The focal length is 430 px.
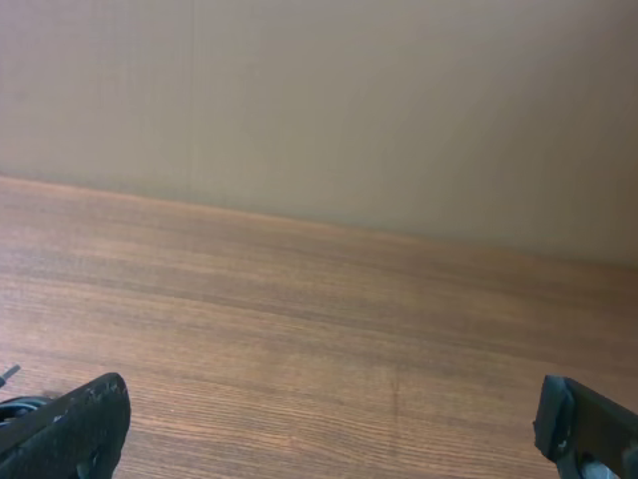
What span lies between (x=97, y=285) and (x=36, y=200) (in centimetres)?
24.1

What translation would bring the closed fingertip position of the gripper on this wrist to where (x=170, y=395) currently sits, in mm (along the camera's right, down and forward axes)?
(-113, 81, 228)

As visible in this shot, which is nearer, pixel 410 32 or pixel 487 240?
pixel 410 32

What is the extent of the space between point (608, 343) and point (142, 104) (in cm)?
63.9

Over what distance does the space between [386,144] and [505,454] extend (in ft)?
1.33

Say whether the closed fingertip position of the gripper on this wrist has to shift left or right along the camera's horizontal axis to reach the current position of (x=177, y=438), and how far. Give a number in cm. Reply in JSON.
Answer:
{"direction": "left", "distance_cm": 9.9}

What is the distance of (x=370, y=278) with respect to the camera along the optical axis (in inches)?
20.01

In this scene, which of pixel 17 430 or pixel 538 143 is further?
pixel 538 143

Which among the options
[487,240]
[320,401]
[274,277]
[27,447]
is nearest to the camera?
[27,447]

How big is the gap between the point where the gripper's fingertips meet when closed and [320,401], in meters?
0.26

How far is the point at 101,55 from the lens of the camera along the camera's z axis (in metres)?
0.57

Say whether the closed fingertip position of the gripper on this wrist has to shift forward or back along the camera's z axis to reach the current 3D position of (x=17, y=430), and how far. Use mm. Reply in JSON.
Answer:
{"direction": "back", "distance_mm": 27}

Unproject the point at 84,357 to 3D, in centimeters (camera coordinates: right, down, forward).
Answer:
(-18.5, 9.3, 34.8)

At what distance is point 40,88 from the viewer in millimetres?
595

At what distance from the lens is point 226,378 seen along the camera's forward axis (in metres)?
0.34

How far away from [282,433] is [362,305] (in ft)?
0.59

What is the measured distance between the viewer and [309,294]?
1.516ft

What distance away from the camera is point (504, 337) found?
0.43 metres

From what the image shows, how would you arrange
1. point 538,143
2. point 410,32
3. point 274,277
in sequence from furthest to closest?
point 538,143 > point 410,32 > point 274,277

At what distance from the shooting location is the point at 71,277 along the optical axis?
1.445ft

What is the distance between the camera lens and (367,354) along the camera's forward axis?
0.39 m

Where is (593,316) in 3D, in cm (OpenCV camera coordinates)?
(32.3, 9.0, 48.9)

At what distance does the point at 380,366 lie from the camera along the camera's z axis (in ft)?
1.23

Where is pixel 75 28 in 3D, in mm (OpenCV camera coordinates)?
(-310, -268, 559)

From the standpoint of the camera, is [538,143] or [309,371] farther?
[538,143]

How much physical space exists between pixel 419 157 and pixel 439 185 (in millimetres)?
51

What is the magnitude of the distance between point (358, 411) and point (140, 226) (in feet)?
1.22
